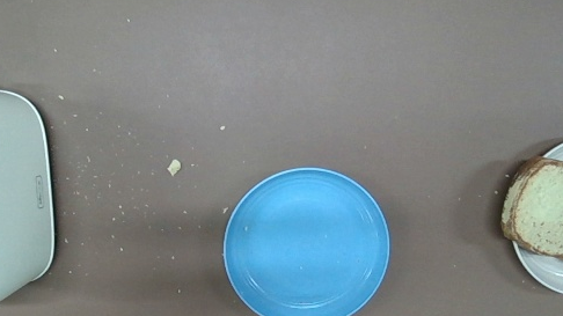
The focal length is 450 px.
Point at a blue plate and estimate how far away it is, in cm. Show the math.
Location: (307, 234)
Opposite edges: (224, 248), (388, 248)
Size in the image = 388 - 224 = 164 px
Actual size ≈ 19.8 cm
Depth = focal length · actual size / size in the image = 450 · 19.8 / 164 = 54.3 cm
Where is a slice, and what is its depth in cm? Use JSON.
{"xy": [560, 205], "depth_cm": 51.3}
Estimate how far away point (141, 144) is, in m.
0.542
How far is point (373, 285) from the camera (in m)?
0.546
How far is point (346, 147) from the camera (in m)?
0.541
